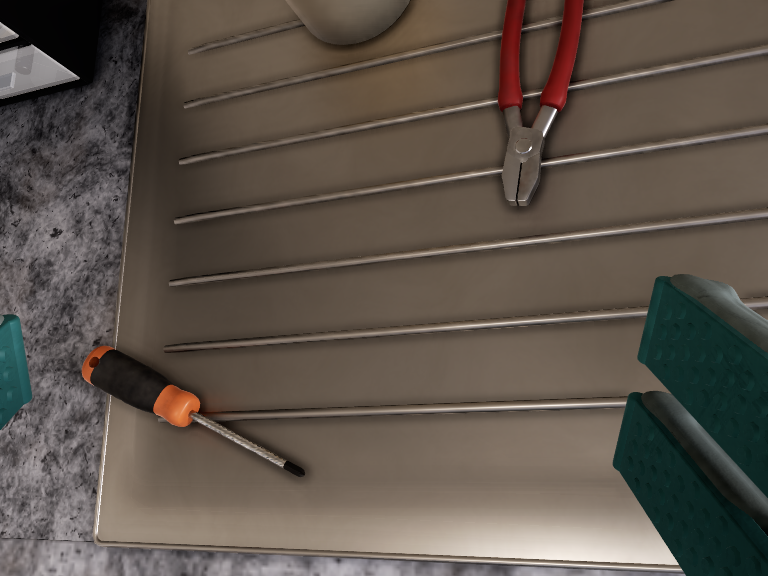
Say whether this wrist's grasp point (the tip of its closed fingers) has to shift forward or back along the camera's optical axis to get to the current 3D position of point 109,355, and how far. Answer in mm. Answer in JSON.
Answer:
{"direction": "forward", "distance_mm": 371}

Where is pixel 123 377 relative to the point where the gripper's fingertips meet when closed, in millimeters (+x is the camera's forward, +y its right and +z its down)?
(359, -189, 52)

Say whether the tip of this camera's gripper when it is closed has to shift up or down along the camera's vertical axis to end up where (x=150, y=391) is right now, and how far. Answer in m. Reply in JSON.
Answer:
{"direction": "down", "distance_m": 0.062}

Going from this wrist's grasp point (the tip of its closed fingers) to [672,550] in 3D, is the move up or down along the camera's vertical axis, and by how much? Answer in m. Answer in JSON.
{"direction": "down", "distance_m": 0.031}

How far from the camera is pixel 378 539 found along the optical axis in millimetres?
421

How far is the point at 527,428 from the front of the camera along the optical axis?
408mm

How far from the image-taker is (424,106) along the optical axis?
1.611 ft

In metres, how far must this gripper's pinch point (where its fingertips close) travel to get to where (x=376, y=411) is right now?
0.32

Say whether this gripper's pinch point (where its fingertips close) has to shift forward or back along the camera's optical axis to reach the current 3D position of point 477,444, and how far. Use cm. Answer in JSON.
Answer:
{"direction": "forward", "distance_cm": 28.7}

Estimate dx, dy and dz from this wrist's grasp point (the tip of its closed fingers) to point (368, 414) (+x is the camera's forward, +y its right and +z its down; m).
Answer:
(0.314, -0.002, 0.072)

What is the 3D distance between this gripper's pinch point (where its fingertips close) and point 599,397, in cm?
30.8

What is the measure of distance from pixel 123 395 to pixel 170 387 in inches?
1.43

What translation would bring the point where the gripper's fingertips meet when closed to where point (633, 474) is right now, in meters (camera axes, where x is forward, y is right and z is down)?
(0.002, 0.060, 0.023)

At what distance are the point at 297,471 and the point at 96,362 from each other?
0.19 meters

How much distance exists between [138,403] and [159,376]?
0.02 meters

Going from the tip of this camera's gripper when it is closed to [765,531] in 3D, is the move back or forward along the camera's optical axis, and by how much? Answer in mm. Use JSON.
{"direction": "back", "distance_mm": 30}

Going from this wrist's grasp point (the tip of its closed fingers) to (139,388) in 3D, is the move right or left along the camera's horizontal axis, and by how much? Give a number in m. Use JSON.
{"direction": "left", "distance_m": 0.174}

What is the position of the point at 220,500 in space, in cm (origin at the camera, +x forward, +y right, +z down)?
(46.7, -11.9, 15.4)

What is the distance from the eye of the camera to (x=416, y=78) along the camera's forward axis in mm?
499

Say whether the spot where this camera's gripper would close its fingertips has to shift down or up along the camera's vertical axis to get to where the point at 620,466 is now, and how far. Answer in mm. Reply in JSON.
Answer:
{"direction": "down", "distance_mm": 23}
